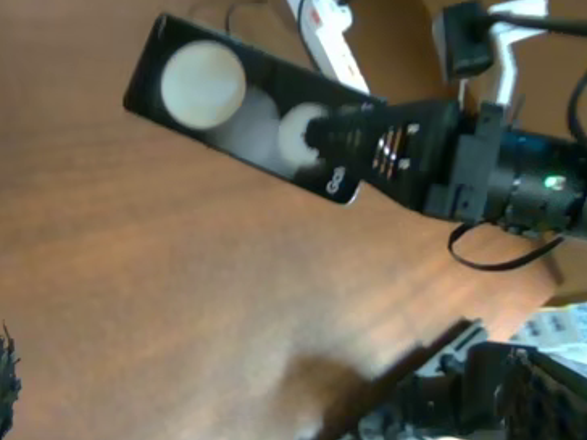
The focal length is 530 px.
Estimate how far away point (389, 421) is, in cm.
54.0
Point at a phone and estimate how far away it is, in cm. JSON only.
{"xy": [215, 91], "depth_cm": 34.7}
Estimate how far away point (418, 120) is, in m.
0.298
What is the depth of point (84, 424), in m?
0.404
